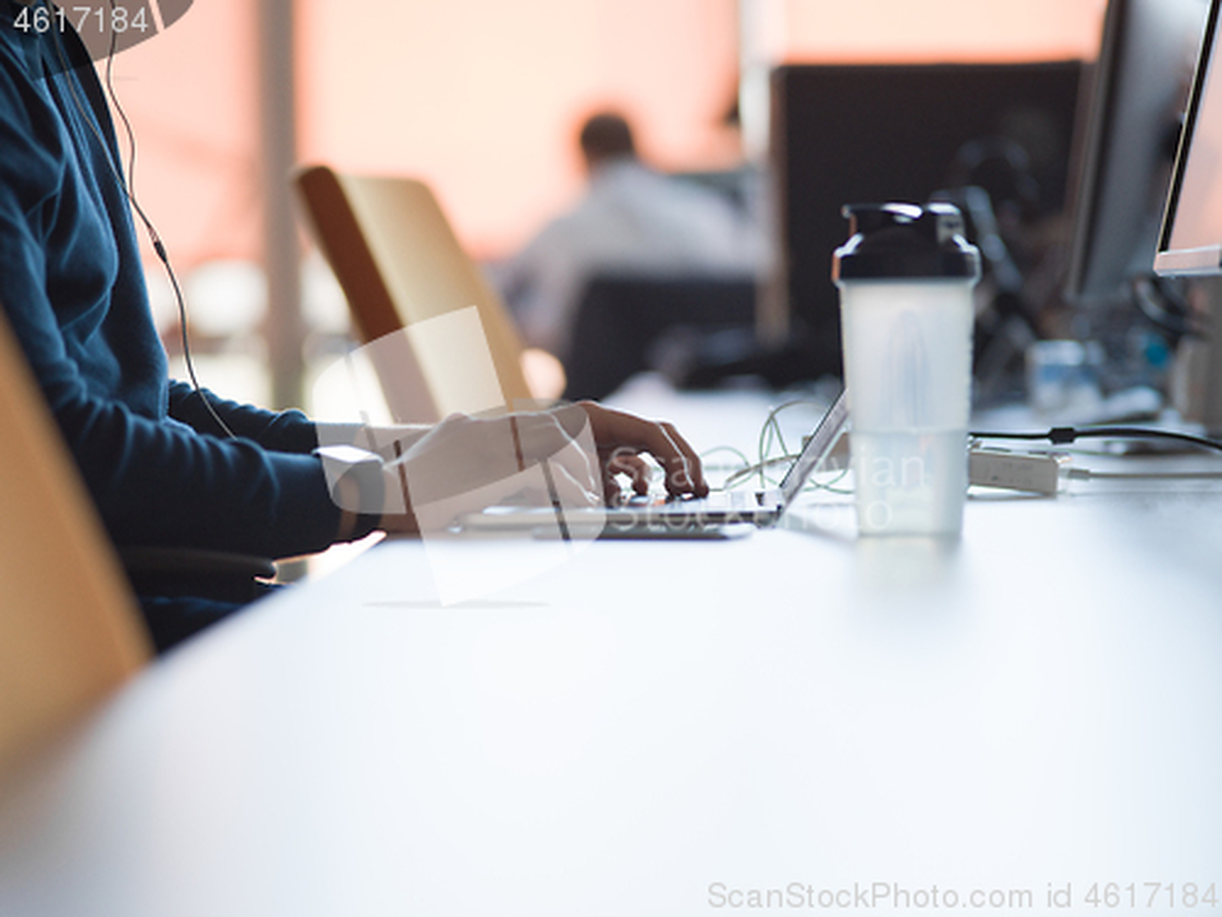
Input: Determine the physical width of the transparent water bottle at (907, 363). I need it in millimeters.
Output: 75 millimeters.
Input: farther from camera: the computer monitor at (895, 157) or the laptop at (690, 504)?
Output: The computer monitor.
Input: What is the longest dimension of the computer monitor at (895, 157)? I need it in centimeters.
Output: 53.0 centimeters.
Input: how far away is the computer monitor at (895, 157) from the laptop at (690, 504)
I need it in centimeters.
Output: 121.5 centimeters.
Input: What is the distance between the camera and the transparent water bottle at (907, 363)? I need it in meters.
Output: 1.031 meters.
